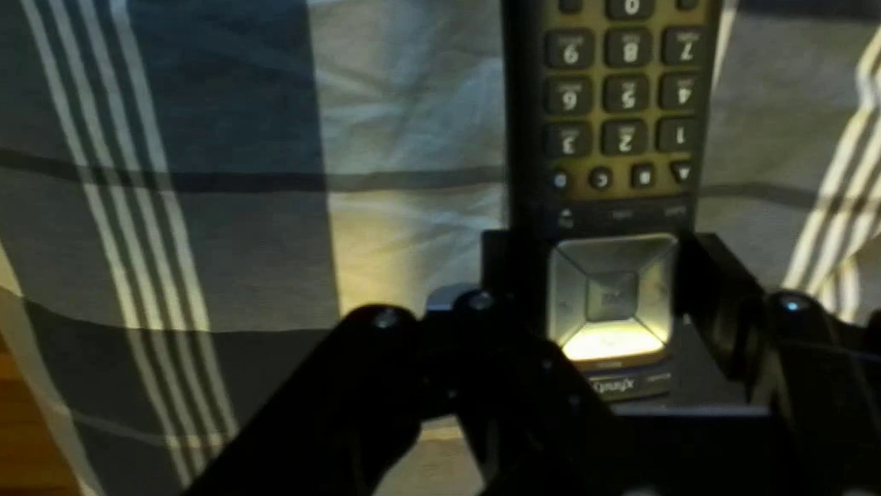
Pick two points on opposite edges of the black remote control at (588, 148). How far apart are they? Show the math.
Actual size ≈ 4.5 cm
Edges: (508, 148), (702, 148)
Size in pixels = 702 - 508 = 194 px
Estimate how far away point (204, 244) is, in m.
0.256
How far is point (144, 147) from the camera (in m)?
0.233
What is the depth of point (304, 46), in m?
0.220
